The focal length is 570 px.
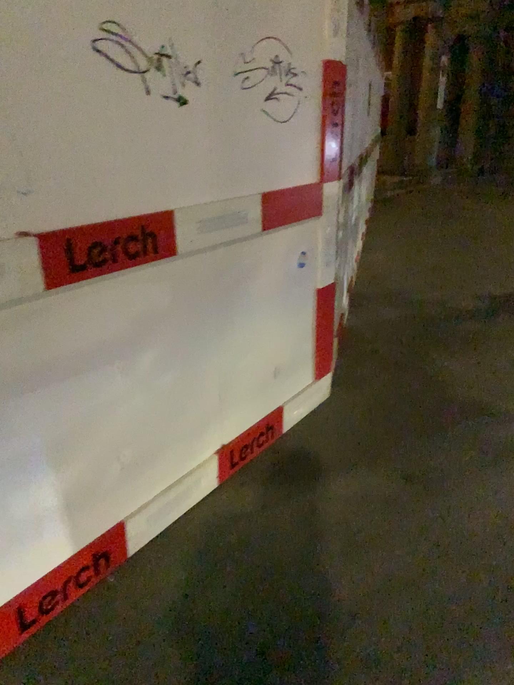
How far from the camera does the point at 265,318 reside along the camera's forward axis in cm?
130

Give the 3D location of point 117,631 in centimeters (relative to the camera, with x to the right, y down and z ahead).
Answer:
(-31, 67, 127)

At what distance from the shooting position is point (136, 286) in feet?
5.68

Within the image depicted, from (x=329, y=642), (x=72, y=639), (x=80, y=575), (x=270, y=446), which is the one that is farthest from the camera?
(x=329, y=642)

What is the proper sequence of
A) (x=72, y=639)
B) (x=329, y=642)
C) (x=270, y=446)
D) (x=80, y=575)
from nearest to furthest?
(x=80, y=575)
(x=270, y=446)
(x=72, y=639)
(x=329, y=642)

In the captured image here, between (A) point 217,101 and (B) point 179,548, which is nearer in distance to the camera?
(B) point 179,548

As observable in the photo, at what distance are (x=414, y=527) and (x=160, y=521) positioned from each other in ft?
2.48

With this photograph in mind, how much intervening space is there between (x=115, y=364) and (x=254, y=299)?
358 mm

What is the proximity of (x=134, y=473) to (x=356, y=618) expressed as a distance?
0.79 meters

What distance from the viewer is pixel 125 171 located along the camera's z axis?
165cm

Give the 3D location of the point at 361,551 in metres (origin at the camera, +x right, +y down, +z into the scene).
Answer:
(0.31, 0.63, 1.65)

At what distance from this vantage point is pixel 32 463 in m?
1.23

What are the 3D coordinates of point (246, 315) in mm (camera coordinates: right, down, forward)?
(-22, -44, 1305)

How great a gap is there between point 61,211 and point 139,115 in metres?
0.40

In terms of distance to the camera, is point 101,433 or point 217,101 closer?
point 101,433

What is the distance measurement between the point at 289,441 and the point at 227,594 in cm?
35

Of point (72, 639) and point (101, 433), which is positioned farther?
point (72, 639)

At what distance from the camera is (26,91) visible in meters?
1.36

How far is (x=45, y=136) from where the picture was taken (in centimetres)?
143

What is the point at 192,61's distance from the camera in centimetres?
133

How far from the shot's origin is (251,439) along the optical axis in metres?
1.29

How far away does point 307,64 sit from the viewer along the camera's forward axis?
7.48ft

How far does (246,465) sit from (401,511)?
1.88 ft
